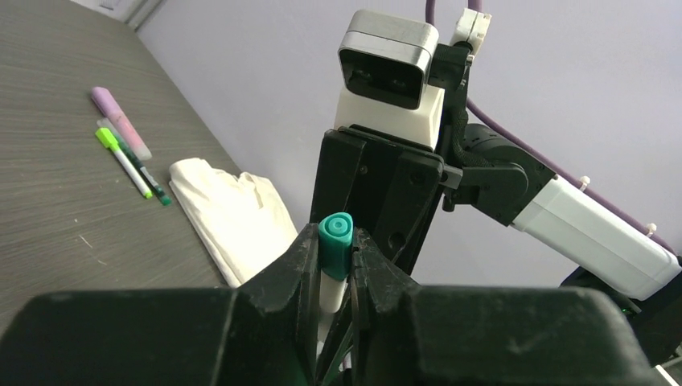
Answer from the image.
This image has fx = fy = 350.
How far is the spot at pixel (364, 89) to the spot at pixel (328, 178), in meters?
0.051 meters

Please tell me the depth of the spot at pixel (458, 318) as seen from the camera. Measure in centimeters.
3.2 centimeters

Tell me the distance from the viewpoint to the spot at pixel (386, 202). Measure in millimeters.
176 millimeters

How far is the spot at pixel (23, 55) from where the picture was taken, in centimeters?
42.1 centimeters

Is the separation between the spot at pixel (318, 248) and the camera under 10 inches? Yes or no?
yes

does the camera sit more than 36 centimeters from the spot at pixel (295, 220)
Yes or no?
yes

